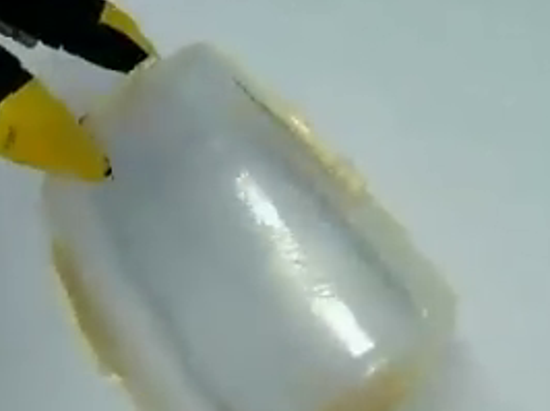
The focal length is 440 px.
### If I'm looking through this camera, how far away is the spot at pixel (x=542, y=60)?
22.0 centimetres.

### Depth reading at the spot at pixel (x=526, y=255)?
18.5 centimetres.

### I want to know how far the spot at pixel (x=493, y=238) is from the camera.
19.3 centimetres.

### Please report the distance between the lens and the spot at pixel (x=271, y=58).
27.0 centimetres.

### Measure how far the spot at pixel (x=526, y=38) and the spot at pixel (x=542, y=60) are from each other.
2.0 centimetres.

